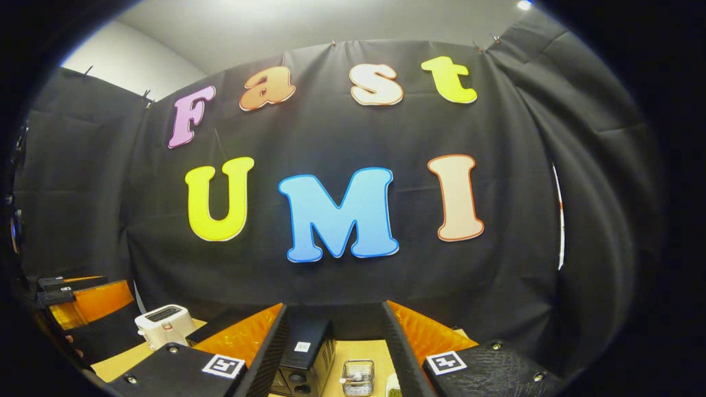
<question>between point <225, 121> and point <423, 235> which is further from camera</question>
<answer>point <225, 121></answer>
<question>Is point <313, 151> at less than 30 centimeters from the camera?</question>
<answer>no</answer>
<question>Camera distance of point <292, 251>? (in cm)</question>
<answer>61.8 centimeters</answer>
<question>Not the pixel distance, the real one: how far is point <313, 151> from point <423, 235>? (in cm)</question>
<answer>43.2 centimeters</answer>
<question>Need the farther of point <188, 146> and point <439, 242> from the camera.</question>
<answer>point <188, 146></answer>
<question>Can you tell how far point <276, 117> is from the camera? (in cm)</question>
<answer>67.5 centimeters</answer>
